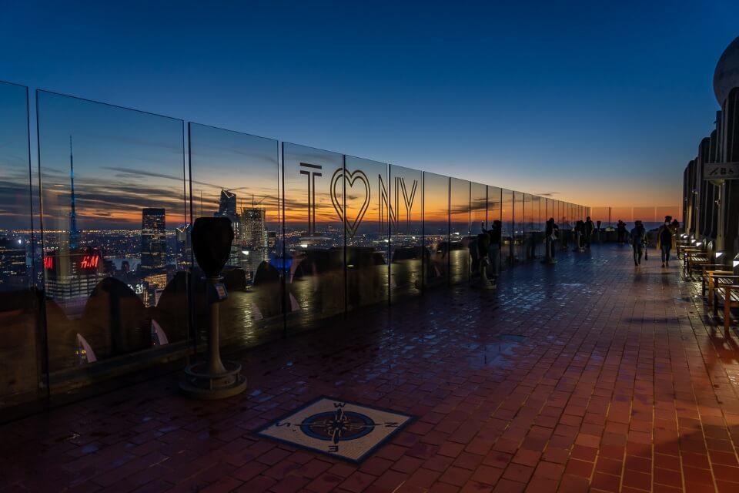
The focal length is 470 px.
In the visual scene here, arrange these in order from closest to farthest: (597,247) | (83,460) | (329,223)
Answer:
(83,460) < (329,223) < (597,247)

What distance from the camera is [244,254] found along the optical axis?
616cm

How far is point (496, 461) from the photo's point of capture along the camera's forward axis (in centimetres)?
321

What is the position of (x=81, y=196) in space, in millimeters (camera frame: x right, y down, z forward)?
(-2737, -471, 4418)

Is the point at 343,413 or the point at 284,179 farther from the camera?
the point at 284,179

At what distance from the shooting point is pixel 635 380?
4.87 meters

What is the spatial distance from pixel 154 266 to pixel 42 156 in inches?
61.3

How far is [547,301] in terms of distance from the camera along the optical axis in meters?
9.78

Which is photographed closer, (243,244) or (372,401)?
(372,401)

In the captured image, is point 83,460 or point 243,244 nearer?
point 83,460

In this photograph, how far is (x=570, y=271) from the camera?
15.8 metres

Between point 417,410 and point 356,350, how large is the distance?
6.89ft

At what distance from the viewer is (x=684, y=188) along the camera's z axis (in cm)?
3747

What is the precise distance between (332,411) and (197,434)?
43.7 inches

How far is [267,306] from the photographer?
22.4 feet

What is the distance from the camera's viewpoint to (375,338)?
22.0 feet

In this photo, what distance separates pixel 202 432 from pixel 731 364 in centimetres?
573

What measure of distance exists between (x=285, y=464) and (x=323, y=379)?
5.73 ft

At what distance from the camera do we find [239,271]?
6.23 m

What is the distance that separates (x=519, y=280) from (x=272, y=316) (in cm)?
885

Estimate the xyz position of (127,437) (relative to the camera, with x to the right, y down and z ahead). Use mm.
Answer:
(-1864, 1473, 3582)

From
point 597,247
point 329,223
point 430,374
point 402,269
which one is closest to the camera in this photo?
point 430,374

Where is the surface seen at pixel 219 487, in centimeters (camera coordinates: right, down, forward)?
(-93, 150, 288)
